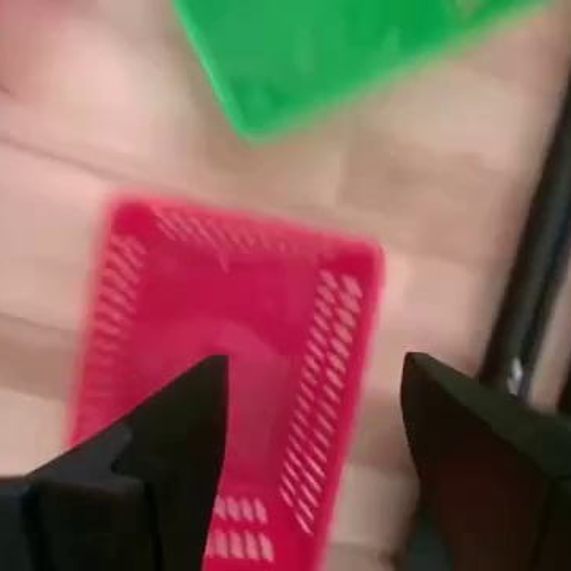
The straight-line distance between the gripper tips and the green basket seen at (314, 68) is 17 cm.
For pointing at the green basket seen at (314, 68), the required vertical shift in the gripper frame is up.
